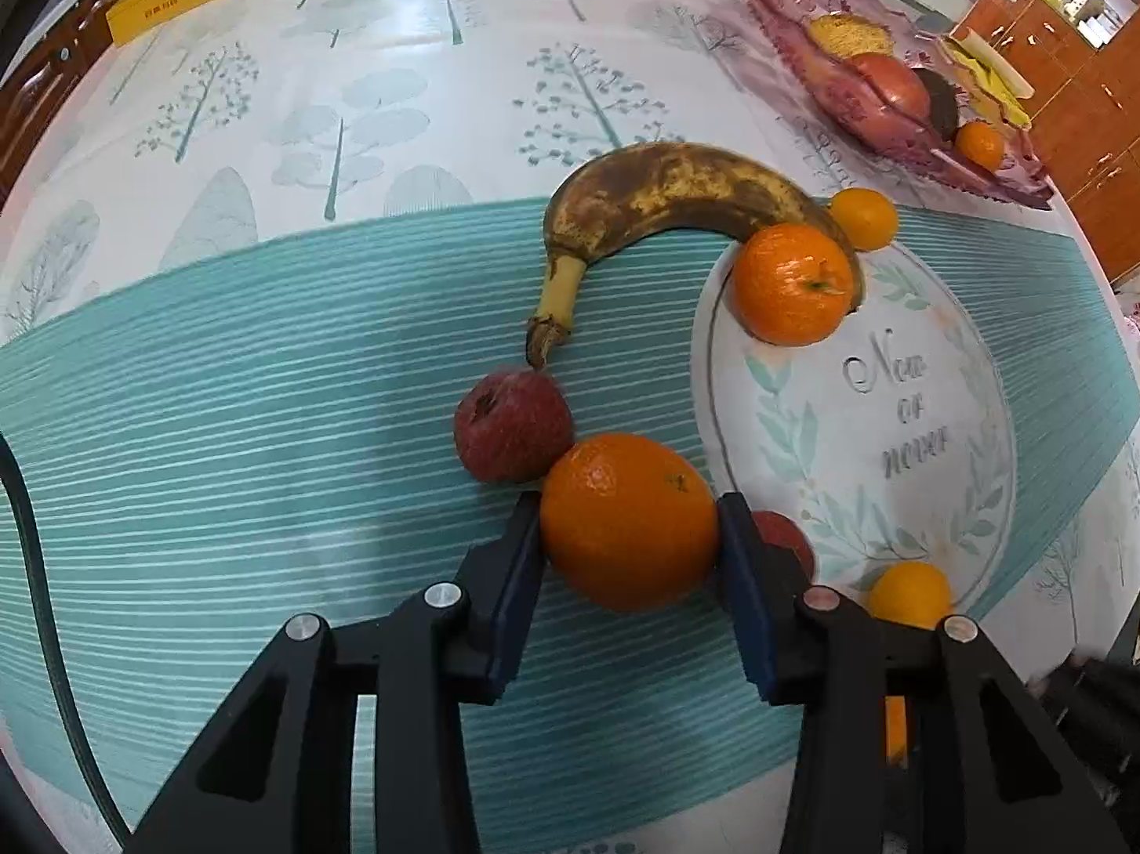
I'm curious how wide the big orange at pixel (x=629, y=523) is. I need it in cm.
about 4.0 centimeters

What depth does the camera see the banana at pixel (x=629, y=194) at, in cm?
about 15.9 centimeters

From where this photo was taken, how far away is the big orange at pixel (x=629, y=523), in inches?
about 4.0 inches

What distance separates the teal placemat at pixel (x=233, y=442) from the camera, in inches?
about 4.7 inches

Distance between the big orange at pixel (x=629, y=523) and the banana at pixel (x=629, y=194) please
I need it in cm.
about 11.2 centimeters

